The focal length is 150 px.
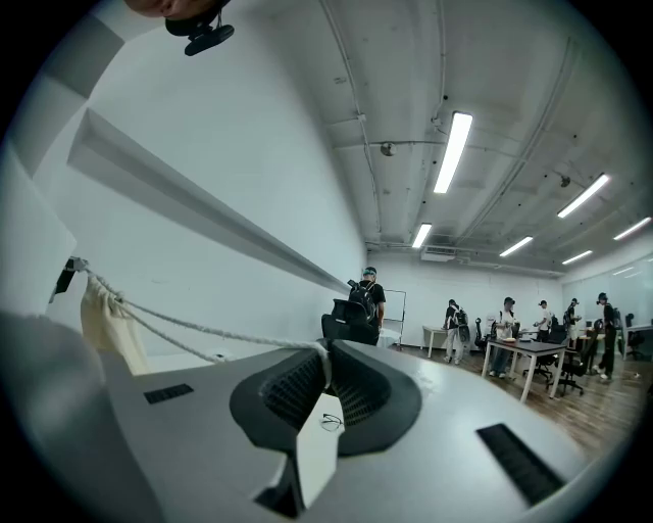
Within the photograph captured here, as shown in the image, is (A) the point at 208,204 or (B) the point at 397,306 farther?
(B) the point at 397,306

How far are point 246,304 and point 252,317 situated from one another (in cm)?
12.5

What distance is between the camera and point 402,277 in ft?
15.973

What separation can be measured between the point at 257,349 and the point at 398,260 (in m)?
4.966

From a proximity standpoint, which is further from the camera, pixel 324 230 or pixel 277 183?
pixel 324 230

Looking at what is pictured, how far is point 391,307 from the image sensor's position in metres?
4.605

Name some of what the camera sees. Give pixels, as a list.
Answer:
- bunched bag (107, 327)

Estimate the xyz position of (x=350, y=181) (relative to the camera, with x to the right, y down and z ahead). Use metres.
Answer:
(0.381, -1.461, 2.543)

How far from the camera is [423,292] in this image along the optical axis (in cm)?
454.0

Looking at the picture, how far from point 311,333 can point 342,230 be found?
64.52 inches

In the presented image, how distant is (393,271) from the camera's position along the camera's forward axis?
500.5cm

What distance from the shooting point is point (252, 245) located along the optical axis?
1.020 m

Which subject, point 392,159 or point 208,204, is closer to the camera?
point 208,204

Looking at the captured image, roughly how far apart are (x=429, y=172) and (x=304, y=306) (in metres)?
2.837

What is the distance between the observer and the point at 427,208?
2.995 metres

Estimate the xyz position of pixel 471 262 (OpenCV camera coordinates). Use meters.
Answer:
(4.502, -0.035, 3.820)

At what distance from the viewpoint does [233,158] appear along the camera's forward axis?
0.617m

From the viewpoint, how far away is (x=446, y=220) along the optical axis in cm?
319.3
